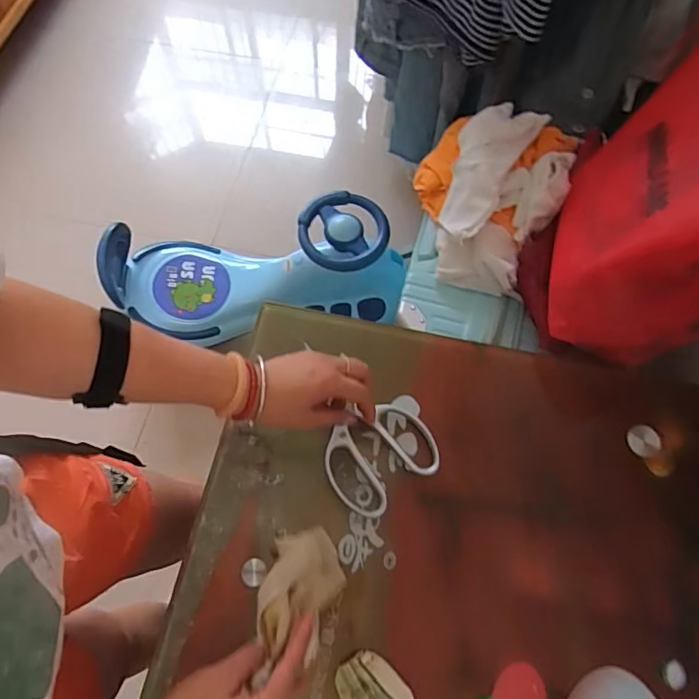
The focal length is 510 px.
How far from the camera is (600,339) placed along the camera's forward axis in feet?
1.846

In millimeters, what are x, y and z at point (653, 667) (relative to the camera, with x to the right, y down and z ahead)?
(283, 296, 475)

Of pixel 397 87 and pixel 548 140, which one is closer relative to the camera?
pixel 548 140

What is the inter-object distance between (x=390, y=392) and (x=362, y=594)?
214 millimetres

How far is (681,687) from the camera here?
468 millimetres

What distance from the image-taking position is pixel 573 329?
22.41 inches

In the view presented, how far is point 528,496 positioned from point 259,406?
0.987ft

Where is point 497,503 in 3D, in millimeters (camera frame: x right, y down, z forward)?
(155, 162, 537)

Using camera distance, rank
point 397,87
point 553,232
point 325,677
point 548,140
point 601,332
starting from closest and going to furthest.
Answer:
point 325,677
point 601,332
point 553,232
point 548,140
point 397,87

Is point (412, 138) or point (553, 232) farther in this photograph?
point (412, 138)

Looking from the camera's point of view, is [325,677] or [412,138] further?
[412,138]

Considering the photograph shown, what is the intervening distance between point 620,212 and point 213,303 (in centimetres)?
88.4

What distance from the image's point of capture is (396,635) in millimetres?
493

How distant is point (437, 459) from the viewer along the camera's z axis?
0.538 metres

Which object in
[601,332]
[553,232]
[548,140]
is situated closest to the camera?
[601,332]

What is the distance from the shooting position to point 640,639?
1.584ft

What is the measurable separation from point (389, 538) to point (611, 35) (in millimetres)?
749

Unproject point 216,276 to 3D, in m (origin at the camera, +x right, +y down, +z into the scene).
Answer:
(-0.319, -0.175, 1.226)

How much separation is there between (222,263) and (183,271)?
0.312ft

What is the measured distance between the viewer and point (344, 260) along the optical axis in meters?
1.048

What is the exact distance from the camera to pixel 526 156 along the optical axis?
2.286 ft

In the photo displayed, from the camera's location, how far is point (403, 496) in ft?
1.763

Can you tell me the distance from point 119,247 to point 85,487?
2.451 ft
